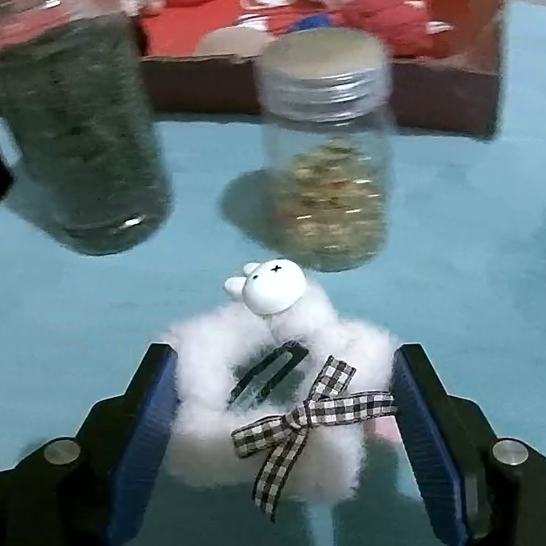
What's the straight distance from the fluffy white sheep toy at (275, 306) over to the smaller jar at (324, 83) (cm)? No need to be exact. 6 cm
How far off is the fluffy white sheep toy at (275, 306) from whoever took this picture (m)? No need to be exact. 0.12 m
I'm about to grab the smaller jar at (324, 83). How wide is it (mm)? 40 mm
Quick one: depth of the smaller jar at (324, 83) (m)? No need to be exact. 0.13 m
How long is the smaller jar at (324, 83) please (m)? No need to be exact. 0.09 m
